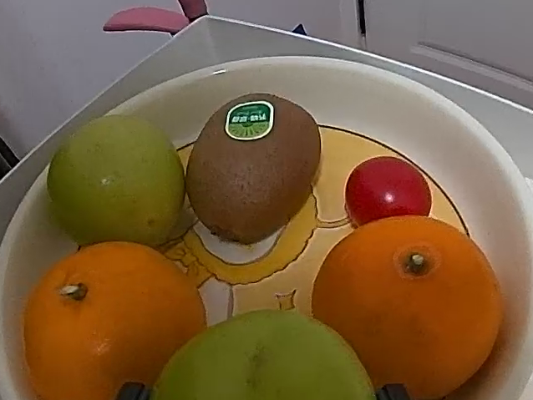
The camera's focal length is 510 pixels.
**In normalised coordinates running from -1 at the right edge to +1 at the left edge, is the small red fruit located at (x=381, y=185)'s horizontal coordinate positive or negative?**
Negative

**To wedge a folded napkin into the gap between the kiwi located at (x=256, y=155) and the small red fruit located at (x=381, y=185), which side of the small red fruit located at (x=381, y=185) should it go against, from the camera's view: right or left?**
Left

